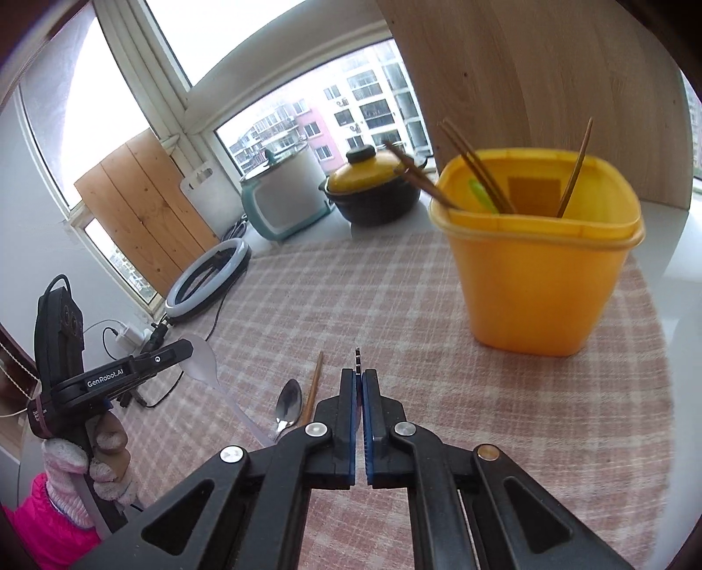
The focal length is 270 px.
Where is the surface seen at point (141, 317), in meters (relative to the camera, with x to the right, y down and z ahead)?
(-0.546, 0.033, 0.535)

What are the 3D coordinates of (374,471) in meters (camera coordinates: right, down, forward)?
(0.006, 0.047, 0.065)

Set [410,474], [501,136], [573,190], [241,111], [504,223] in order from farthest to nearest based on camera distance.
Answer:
[241,111]
[501,136]
[573,190]
[504,223]
[410,474]

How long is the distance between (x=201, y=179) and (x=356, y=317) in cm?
67.2

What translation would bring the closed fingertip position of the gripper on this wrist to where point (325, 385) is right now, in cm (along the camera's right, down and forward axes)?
(-3.0, 4.6, 13.8)

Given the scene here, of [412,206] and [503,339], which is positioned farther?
[412,206]

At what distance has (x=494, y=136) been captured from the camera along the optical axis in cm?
32.3

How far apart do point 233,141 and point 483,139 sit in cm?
68.3

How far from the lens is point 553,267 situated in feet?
0.388

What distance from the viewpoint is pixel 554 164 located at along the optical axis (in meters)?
0.151

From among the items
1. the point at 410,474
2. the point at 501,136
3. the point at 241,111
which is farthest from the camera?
the point at 241,111

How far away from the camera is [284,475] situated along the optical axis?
0.188 feet

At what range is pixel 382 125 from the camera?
19.74 inches

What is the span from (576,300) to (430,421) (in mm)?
146

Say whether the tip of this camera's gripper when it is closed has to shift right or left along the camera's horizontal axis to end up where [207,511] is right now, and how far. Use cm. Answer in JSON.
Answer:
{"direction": "left", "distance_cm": 3.5}

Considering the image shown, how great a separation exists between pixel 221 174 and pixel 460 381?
2.710 ft

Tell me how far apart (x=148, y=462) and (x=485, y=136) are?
740 millimetres

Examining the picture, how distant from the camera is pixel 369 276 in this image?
35.4 centimetres

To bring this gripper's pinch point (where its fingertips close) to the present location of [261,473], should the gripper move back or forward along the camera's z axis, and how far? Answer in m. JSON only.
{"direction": "back", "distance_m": 0.067}

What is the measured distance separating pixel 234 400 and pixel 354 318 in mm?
183

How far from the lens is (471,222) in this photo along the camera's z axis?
5.08 inches

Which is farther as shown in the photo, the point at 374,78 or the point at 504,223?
the point at 374,78

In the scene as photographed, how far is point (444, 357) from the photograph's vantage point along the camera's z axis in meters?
0.236

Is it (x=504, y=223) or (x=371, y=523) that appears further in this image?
(x=371, y=523)

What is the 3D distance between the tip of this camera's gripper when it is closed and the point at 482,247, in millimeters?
99

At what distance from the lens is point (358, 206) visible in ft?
1.328

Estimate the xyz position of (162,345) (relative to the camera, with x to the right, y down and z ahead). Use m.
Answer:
(-0.416, 0.088, 0.477)
